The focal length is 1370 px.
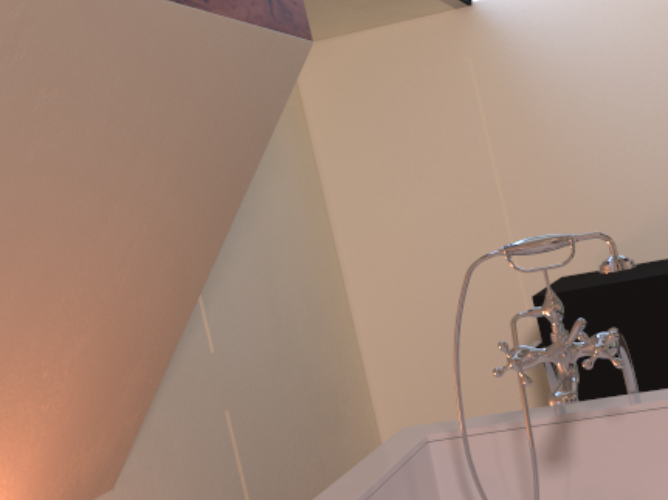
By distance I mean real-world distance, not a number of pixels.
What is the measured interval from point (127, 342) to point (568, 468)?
1041 millimetres

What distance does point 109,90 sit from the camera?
7.91ft

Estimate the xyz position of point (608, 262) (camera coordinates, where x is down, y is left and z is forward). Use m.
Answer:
(0.02, -0.50, 2.49)

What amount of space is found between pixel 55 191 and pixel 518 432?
103 centimetres

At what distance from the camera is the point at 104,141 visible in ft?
8.18

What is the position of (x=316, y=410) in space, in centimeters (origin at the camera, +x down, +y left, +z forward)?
(61, 6, 517)

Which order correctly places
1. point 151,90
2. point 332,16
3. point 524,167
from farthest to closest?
1. point 524,167
2. point 332,16
3. point 151,90

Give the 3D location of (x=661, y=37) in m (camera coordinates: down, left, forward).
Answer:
(-0.84, -1.30, 5.42)

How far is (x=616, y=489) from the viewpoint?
8.72 ft

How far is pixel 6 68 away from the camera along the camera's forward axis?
81.3 inches

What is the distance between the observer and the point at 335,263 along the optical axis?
5793 millimetres

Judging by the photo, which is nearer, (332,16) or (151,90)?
(151,90)

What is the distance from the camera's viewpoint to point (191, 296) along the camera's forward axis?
3.37 meters

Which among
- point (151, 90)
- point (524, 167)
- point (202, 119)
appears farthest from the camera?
point (524, 167)

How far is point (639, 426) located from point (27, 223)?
122cm

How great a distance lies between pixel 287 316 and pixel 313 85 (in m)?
1.21

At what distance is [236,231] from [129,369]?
1607 millimetres

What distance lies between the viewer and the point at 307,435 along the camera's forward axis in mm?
5015

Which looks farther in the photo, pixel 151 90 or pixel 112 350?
pixel 112 350

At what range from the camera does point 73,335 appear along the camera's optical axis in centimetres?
280

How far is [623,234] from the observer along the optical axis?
18.1 feet

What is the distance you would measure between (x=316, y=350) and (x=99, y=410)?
2.20 meters

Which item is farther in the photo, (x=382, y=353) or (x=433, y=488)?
(x=382, y=353)
